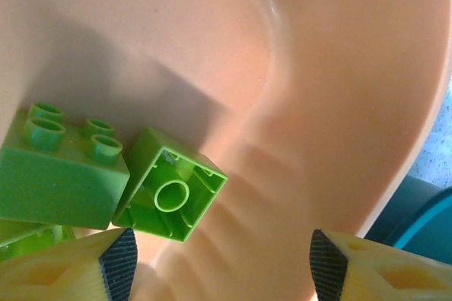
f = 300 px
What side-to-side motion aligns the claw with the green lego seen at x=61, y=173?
4.2 cm left
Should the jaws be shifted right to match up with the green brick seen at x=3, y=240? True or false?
false
